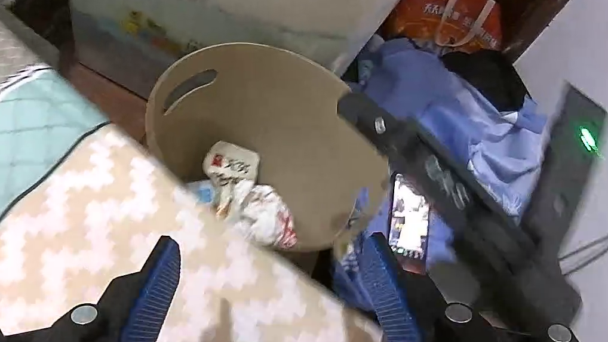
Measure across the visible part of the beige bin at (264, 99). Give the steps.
Physical size ≈ 21.8 cm
Edge pixels: (166, 71), (380, 201)
Apparent size = sqrt((380 - 166)^2 + (201 - 71)^2) = 250 px
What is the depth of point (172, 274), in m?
0.110
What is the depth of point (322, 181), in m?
0.397
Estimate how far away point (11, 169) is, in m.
0.193
